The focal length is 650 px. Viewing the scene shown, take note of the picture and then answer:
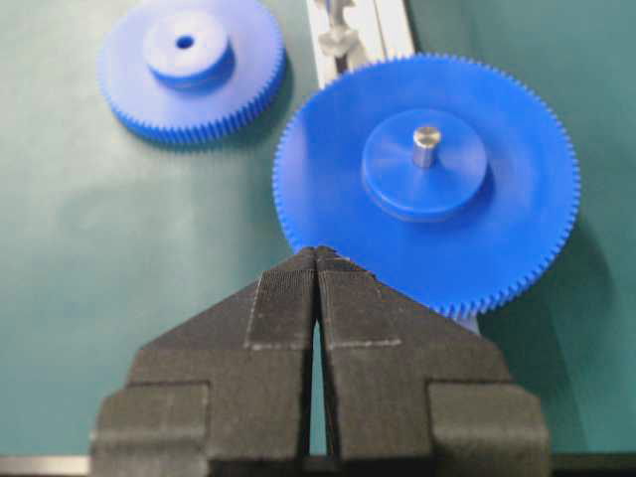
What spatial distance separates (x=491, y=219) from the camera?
301mm

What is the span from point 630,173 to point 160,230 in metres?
0.270

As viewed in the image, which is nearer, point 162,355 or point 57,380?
point 162,355

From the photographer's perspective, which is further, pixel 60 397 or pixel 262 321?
pixel 60 397

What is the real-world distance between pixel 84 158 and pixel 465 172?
23.3 cm

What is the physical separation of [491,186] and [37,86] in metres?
0.301

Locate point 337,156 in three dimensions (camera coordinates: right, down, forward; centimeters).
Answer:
(1.1, -4.5, 32.0)

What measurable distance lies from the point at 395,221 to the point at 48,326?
0.642 ft

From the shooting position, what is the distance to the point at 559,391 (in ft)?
1.036

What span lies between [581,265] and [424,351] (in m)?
0.282

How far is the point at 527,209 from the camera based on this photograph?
11.88 inches

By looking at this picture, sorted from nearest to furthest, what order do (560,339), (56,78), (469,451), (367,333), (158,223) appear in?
1. (469,451)
2. (367,333)
3. (560,339)
4. (158,223)
5. (56,78)

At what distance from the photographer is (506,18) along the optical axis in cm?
42.0

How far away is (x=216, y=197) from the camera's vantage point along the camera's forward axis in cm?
37.8

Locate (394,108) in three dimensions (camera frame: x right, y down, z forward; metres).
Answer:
(0.041, -0.071, 0.330)

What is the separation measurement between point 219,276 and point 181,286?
21mm

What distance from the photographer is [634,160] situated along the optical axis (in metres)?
0.369

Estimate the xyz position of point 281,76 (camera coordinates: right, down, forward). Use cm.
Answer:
(-2.1, -10.9, 40.8)

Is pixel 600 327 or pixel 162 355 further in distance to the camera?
pixel 600 327

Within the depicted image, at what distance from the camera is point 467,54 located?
41.0 centimetres

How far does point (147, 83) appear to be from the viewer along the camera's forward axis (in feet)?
1.318

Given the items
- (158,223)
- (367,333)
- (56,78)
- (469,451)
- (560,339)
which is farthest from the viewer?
(56,78)

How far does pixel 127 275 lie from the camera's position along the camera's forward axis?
1.181 feet
